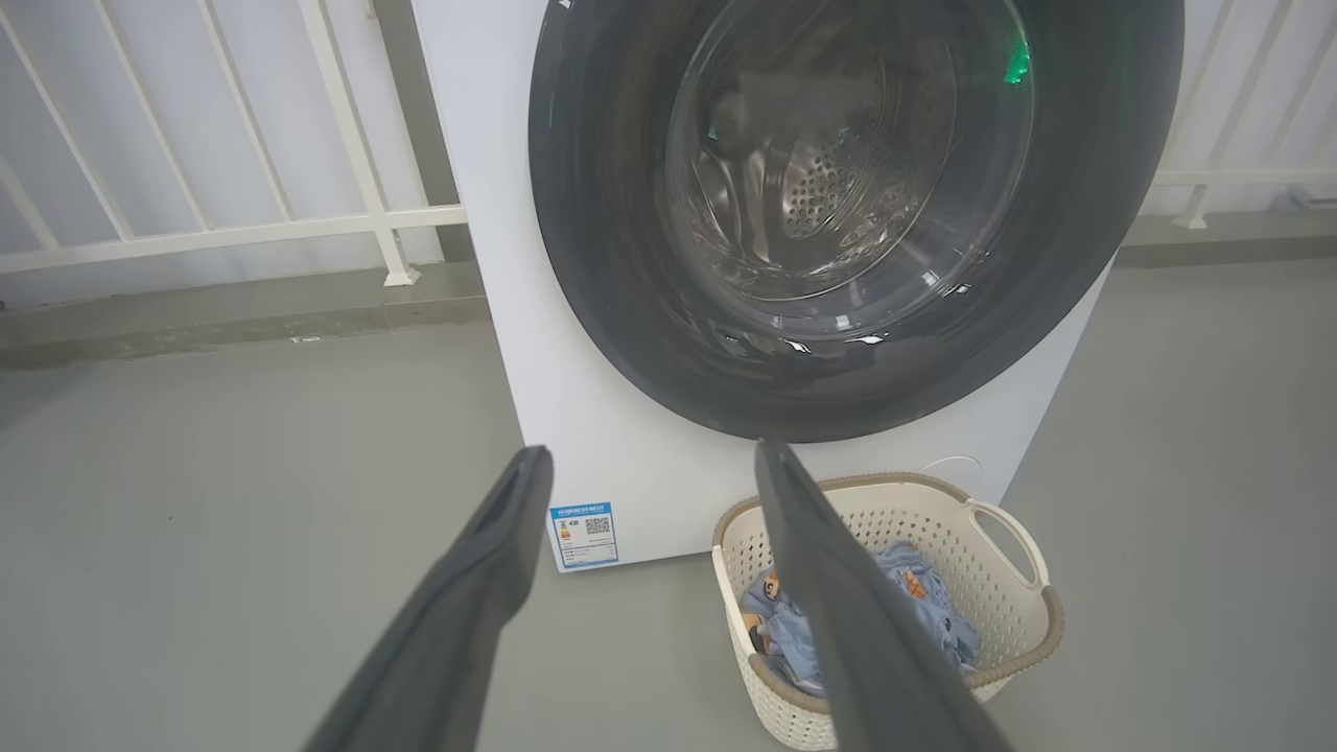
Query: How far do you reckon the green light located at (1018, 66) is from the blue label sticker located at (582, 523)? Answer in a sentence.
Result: The Euclidean distance from the green light located at (1018, 66) to the blue label sticker located at (582, 523) measures 56.1 centimeters.
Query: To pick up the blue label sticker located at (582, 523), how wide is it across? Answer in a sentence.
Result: The breadth of the blue label sticker located at (582, 523) is about 6.4 centimeters.
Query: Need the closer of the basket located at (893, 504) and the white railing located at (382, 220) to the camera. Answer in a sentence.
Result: Of the two, the basket located at (893, 504) and the white railing located at (382, 220), the one nearest the camera is the basket.
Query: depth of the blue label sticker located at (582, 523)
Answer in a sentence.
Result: The distance from the camera to the blue label sticker located at (582, 523) is 56.7 centimeters.
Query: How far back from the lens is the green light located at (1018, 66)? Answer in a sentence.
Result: The green light located at (1018, 66) lies at roughly 36.9 centimeters from the camera.
